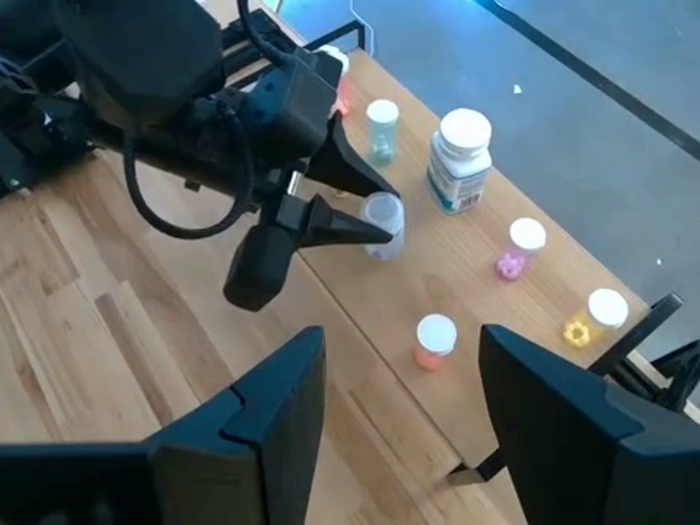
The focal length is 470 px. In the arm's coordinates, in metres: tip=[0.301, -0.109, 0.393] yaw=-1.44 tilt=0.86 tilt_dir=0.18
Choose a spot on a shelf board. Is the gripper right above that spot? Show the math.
Shelf board: pixel (385, 263)
Where the gripper would land: (400, 481)
Gap right in the image ~ -0.009 m
Gap up in the image ~ 0.162 m
Image right, in the arm's axes = (cos(yaw), sin(yaw)) = (cos(-1.44), sin(-1.44)) = (0.130, -0.991)
Image up, in the arm's axes = (-sin(yaw), cos(yaw)) = (0.991, 0.130)
Move = gap right * image right + gap up * image up = -0.009 * (0.130, -0.991) + 0.162 * (0.991, 0.130) = (0.159, 0.030) m
New position = tip + move = (0.301, -0.109) + (0.159, 0.030) = (0.460, -0.079) m
Distance to move = sqrt(0.159**2 + 0.030**2) = 0.162 m
Lined up (within 0.02 m)? 0.162 >= 0.02, so no
